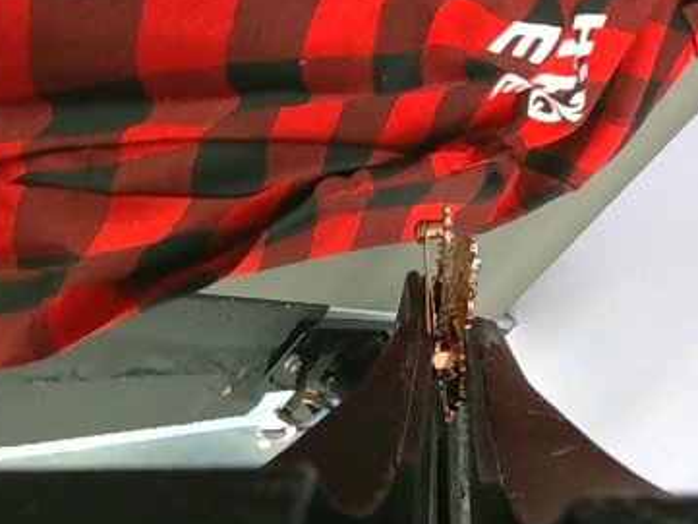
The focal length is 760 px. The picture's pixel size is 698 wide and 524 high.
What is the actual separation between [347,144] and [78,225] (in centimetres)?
14.9

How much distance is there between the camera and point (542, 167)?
0.550 meters

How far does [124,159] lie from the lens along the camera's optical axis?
12.93 inches

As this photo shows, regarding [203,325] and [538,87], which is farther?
[203,325]

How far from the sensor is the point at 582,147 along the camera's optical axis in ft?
1.771

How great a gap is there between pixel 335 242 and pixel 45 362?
0.173 meters

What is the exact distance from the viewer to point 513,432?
87mm

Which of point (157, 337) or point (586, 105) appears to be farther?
point (586, 105)

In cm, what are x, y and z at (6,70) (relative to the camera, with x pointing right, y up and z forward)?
(-11.5, 6.5, 26.9)

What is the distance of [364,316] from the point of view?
60.6cm

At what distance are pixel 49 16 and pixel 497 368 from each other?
0.220 m

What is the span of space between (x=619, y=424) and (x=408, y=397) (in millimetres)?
762

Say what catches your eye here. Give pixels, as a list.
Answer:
- brooch (447,265)

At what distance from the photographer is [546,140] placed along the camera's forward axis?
53.7 centimetres

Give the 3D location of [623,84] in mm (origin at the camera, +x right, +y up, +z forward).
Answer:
(198, 129, 522)

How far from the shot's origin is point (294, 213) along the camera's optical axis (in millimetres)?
426

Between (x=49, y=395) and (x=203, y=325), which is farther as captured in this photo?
(x=203, y=325)

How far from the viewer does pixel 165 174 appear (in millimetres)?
349
